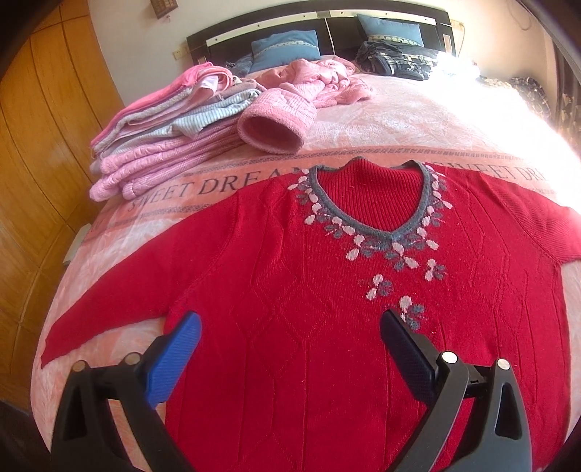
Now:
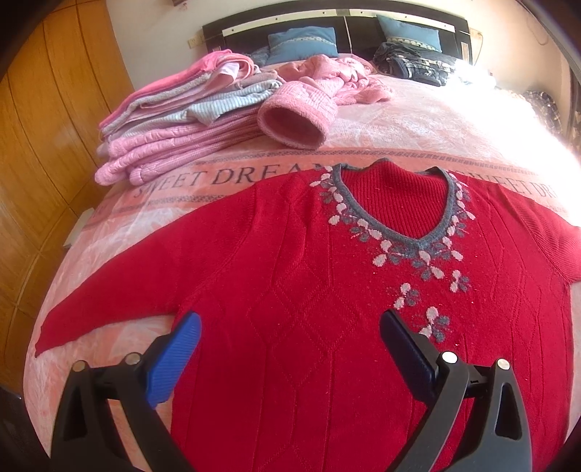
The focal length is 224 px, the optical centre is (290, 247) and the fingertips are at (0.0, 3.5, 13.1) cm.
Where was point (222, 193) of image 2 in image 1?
[207, 202]
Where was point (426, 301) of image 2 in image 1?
[399, 291]
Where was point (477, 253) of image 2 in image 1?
[455, 241]
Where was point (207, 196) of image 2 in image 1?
[194, 206]
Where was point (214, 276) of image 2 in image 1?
[200, 279]
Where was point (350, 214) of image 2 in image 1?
[325, 212]
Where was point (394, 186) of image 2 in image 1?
[368, 182]
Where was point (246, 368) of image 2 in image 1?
[229, 362]
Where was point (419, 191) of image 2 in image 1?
[393, 186]
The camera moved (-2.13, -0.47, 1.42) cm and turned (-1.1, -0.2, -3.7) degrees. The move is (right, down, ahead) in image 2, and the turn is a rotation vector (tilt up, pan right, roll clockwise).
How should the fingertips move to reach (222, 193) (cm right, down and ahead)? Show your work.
In image 1: (207, 202)
Lens distortion: too large to triangulate
Depth: about 30.5 cm
Right of the camera: about -9.8 cm
Down from the camera: about -7.7 cm
Offset = (right, down, depth) - fingertips = (-9.8, -7.7, 30.5) - (0.0, 3.5, 13.1) = (-9.8, -11.2, 17.4) cm
Between the fingers? no
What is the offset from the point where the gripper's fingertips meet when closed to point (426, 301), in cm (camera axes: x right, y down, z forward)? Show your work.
In image 1: (399, 291)
Lens distortion: too large to triangulate
Depth: about 15.1 cm
Right of the camera: about 11.0 cm
Down from the camera: about 4.4 cm
Offset = (right, down, depth) - fingertips = (11.0, 4.4, 15.1) - (0.0, 3.5, 13.1) = (11.0, 0.9, 2.0) cm
Between the fingers? no
